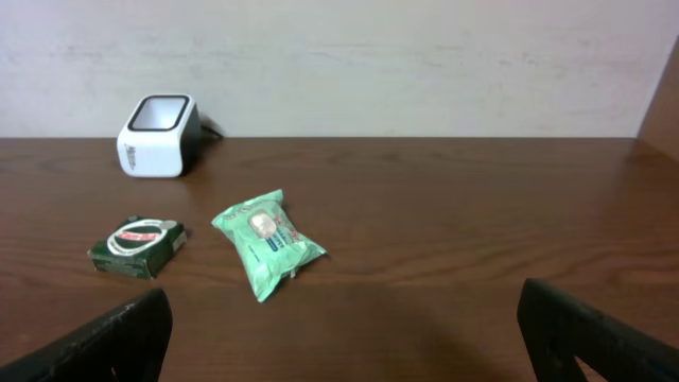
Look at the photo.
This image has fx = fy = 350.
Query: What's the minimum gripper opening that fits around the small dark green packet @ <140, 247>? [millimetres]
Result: 70 mm
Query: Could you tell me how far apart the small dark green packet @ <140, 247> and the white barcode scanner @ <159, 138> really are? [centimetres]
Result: 19.2 cm
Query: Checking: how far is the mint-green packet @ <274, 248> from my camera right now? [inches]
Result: 12.4 in
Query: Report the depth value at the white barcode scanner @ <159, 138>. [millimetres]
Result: 460 mm
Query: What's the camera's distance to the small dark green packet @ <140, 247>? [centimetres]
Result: 32.2 cm
